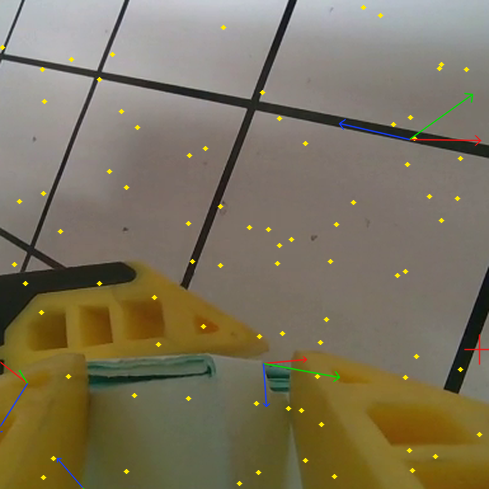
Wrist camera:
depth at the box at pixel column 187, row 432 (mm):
78
